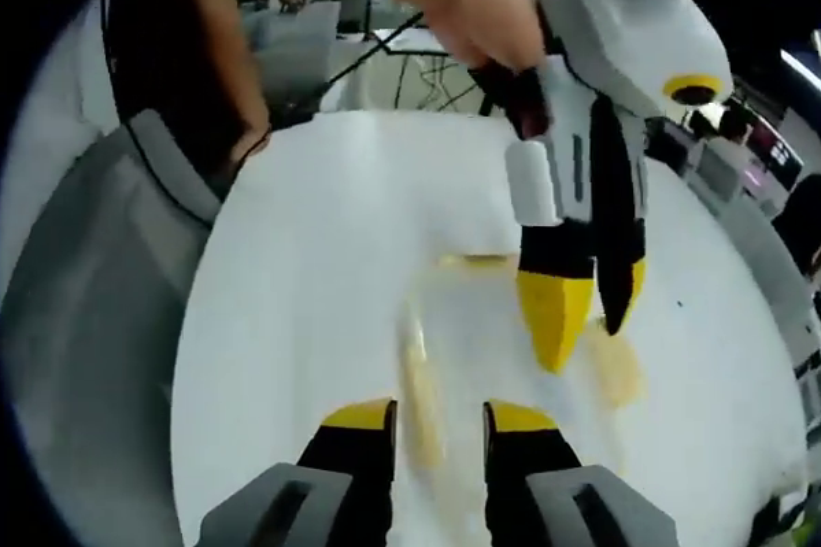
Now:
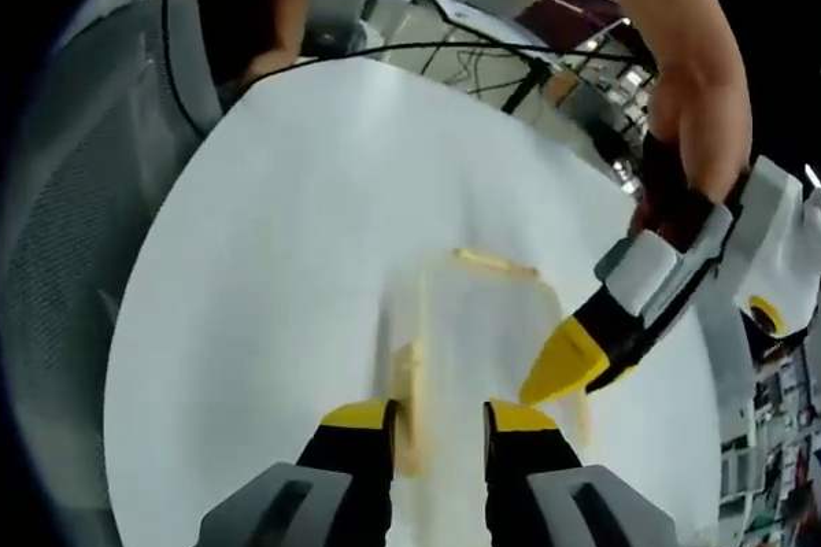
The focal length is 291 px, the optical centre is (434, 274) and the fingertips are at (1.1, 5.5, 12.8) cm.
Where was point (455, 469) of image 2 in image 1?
[473, 466]
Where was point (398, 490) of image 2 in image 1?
[407, 488]
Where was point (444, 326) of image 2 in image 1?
[451, 331]
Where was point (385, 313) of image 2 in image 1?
[397, 334]
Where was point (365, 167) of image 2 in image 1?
[355, 212]
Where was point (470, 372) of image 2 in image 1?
[483, 365]
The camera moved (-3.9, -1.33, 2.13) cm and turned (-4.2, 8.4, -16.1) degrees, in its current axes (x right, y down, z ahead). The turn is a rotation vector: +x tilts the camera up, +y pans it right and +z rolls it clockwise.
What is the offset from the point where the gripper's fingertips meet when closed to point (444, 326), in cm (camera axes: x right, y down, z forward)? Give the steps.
In image 1: (451, 331)
Lens distortion: small
Without the rotation = (451, 331) rotated by (4.2, -8.4, 16.1) degrees = (395, 306)
Disparity in x = 395 − 444 = -49 px
Pixels from centre = 395 − 434 = -39 px
Depth = (focal length × move right − pixels from centre × move ahead) / disparity = (291 × (-3.9) − (-39) × 2.13) / (-49) = (-1134.9 − (-83.07)) / (-49) = -1051.83 / (-49) = 21.5 cm
Right of the camera = (x − centre x) × depth / focal length = (444 − 434) × 21.5 / 291 = 0.7 cm
Down from the camera = (y − centre y) × depth / focal length = (326 − 274) × 21.5 / 291 = 3.8 cm
From the fingertips = (right, down, depth) − fingertips = (0.7, 3.8, 21.5) − (1.1, 5.5, 12.8) = (-0.4, -1.7, 8.7) cm
Between the fingers? no
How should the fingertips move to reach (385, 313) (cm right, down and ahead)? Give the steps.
In image 1: (397, 334)
Lens distortion: small
Without the rotation = (397, 334) rotated by (4.2, -8.4, 16.1) degrees = (341, 295)
Disparity in x = 341 − 385 = -44 px
Pixels from centre = 341 − 434 = -93 px
Depth = (focal length × move right − pixels from centre × move ahead) / disparity = (291 × (-3.9) − (-93) × 2.13) / (-44) = (-1134.9 − (-198.09)) / (-44) = -936.81 / (-44) = 21.3 cm
Right of the camera = (x − centre x) × depth / focal length = (385 − 434) × 21.3 / 291 = -3.6 cm
Down from the camera = (y − centre y) × depth / focal length = (313 − 274) × 21.3 / 291 = 2.9 cm
From the fingertips = (right, down, depth) − fingertips = (-3.6, 2.9, 21.3) − (1.1, 5.5, 12.8) = (-4.7, -2.6, 8.5) cm
Between the fingers? no
